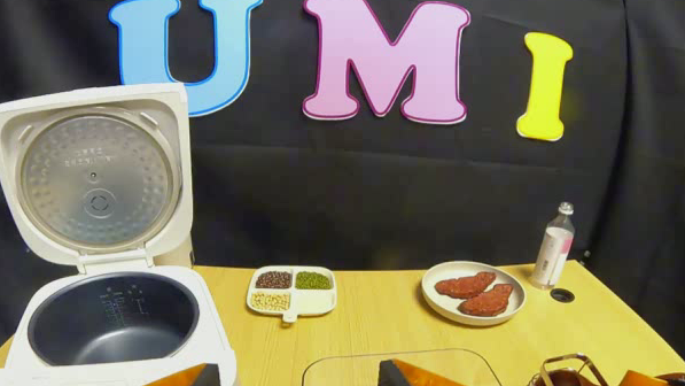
pixel of the cooker:
(118, 321)
